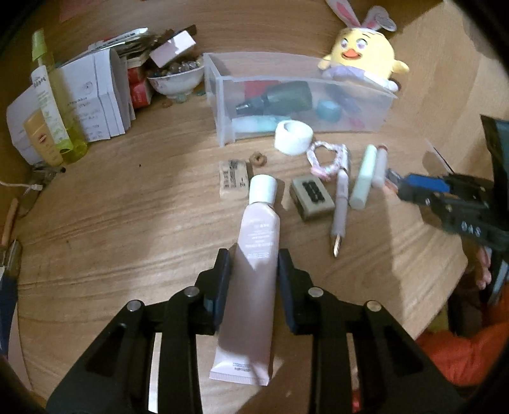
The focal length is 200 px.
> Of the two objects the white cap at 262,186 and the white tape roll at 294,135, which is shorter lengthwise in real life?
white cap
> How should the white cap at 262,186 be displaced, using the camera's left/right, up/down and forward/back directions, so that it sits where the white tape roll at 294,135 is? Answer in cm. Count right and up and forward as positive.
+3.3, +5.4, +3.3
